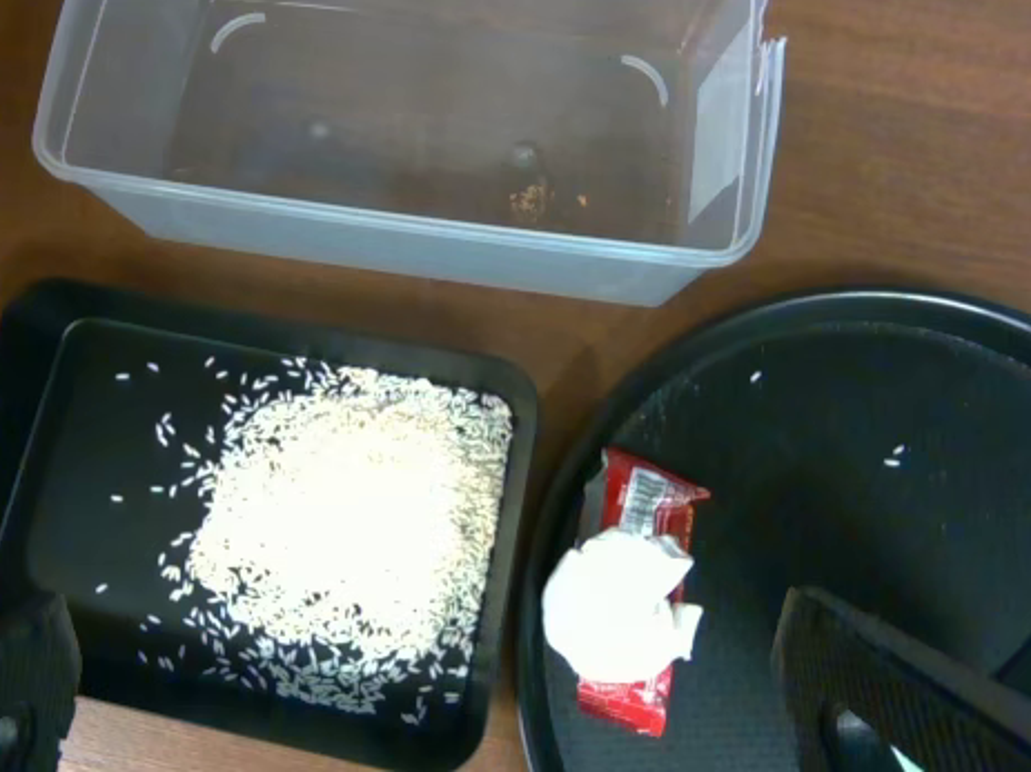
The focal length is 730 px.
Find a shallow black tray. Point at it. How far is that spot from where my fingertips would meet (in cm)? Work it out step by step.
Where the fingertips would meet: at (424, 628), depth ≈ 9.5 cm
Shallow black tray: at (32, 530), depth ≈ 37.3 cm
Ahead = object depth - fingertip depth = 37.3 - 9.5 = 27.8 cm
Right of the fingertips ≈ -20.6 cm
Down from the fingertips ≈ 4.8 cm
Distance = √(ahead² + right² + down²) = √(27.8² + (-20.6)² + 4.8²) = 34.9 cm
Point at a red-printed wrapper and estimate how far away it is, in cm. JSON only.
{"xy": [640, 497], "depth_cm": 32.8}
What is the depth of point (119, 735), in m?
0.349
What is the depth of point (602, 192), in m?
0.406
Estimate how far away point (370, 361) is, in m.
0.378
